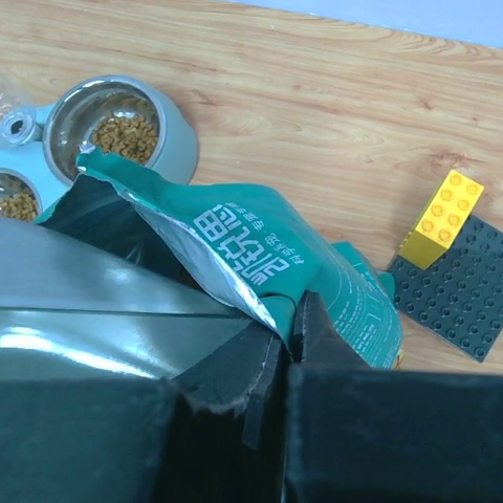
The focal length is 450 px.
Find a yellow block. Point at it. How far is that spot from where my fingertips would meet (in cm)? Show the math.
Where the fingertips would meet: pixel (288, 303), depth: about 14.9 cm
Yellow block: pixel (430, 240), depth: about 37.6 cm
Ahead = object depth - fingertip depth = 37.6 - 14.9 = 22.7 cm
Right of the fingertips: about 10.9 cm
Down from the fingertips: about -2.5 cm
Total distance = sqrt(ahead^2 + right^2 + down^2) = sqrt(22.7^2 + 10.9^2 + (-2.5)^2) = 25.3 cm
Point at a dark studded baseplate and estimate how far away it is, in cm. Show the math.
Pixel: (457, 296)
Edge pixels: (427, 328), (490, 225)
Size in the image = sqrt((490 - 427)^2 + (328 - 225)^2) = 121 px
Real size: about 12.8 cm
Distance from the camera = focal length * real size / size in the image = 450 * 12.8 / 121 = 47.6 cm
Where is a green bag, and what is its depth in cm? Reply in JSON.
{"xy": [247, 246], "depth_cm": 14.2}
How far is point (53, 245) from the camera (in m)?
0.154
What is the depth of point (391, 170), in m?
0.500
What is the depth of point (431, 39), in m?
0.529
